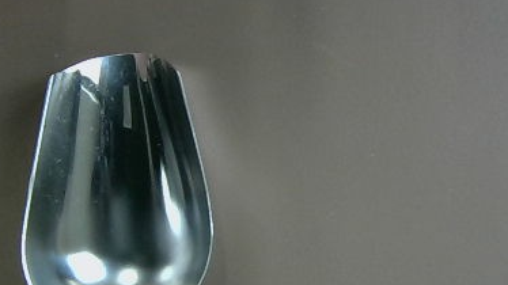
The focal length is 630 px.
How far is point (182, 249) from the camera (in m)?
0.32
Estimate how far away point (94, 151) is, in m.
0.33
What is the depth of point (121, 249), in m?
0.33
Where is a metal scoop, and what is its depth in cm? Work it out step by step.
Position in the image: (116, 236)
Opposite edges: (21, 246), (204, 273)
Size in pixels = √((204 − 21)² + (273 − 246)²) = 185 px
True size ≈ 9.3 cm
Distance from the camera = focal length × true size / size in pixels = 630 × 9.3 / 185 = 31.7 cm
